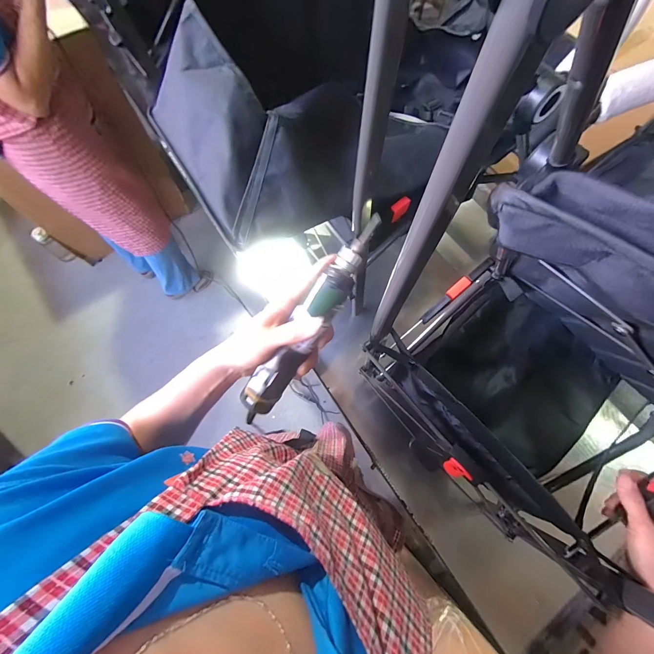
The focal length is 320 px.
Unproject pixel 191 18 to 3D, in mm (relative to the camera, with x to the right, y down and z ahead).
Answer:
(-174, -394, 410)

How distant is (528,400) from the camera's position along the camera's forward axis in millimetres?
586

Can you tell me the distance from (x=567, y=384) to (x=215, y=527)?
0.636 metres

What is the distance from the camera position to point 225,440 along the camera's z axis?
32.1 centimetres

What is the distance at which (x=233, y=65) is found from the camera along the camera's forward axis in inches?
16.84

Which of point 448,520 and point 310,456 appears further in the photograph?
point 448,520

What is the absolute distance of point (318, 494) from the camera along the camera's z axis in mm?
296

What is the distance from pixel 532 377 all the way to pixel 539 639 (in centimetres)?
49.0

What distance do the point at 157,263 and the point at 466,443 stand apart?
137.1cm

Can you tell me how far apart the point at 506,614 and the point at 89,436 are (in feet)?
2.675

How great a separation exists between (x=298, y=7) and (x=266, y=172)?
305 mm

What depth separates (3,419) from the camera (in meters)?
1.231

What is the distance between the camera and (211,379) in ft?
1.136

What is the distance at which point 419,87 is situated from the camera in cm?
62.8

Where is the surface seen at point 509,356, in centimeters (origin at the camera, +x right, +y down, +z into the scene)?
(35.4, 5.6, 62.1)

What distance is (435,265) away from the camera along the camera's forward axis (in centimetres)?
92.3

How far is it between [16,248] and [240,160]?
69.08 inches

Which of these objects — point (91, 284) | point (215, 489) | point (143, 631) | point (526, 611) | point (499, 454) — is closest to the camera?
point (143, 631)

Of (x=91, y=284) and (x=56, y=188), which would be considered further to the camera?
(x=91, y=284)

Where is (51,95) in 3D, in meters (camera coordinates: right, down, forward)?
(-0.644, -0.542, 0.751)

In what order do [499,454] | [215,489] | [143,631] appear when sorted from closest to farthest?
[143,631] → [215,489] → [499,454]

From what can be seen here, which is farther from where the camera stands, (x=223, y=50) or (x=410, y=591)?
(x=223, y=50)

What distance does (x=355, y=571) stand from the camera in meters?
0.245
